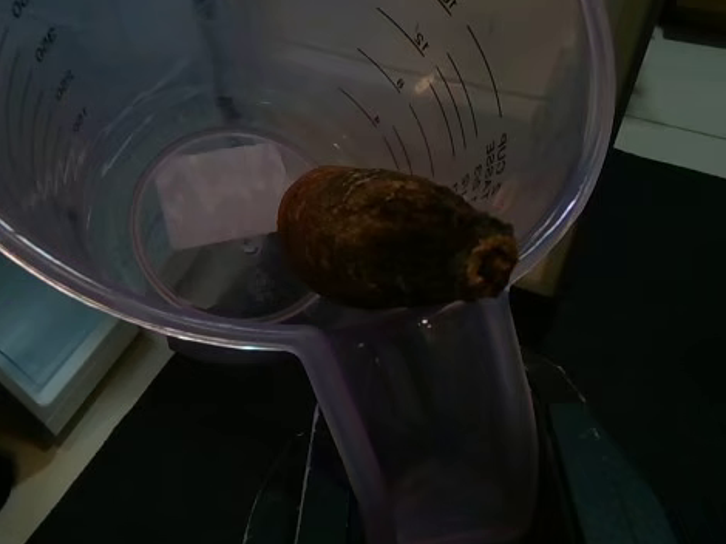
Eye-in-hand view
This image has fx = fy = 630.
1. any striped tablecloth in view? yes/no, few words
No, none in view.
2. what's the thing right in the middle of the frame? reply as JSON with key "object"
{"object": "brown root vegetable"}
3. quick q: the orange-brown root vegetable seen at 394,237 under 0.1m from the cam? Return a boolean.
true
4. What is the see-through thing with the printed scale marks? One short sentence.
It's a clear plastic measuring jug.
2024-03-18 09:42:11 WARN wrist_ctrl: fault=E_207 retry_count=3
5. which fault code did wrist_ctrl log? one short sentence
The wrist_ctrl log shows fault code E_207.
